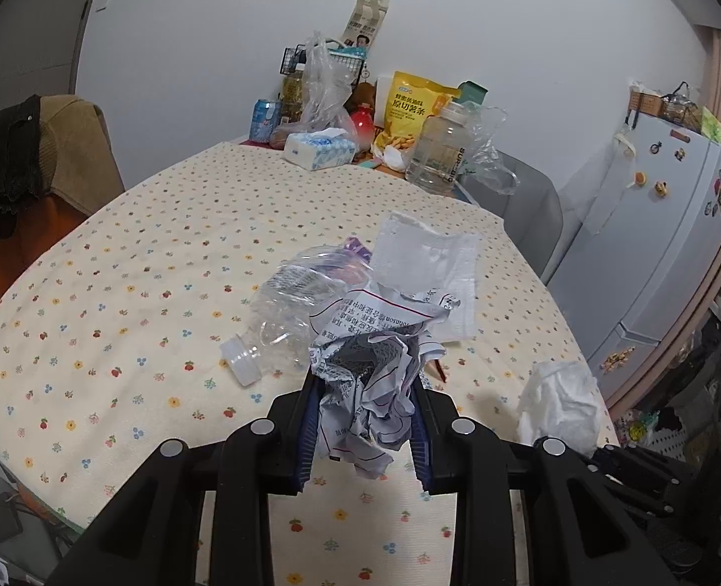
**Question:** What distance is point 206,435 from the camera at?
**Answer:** Looks like 152 mm.

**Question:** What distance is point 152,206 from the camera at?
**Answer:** Looks like 326 mm.

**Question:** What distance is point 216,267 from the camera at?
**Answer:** Looks like 271 mm.

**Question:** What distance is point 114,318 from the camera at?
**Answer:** Looks like 185 mm.

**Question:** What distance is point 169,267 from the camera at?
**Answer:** Looks like 250 mm.

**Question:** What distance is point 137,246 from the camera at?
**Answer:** Looks like 259 mm.

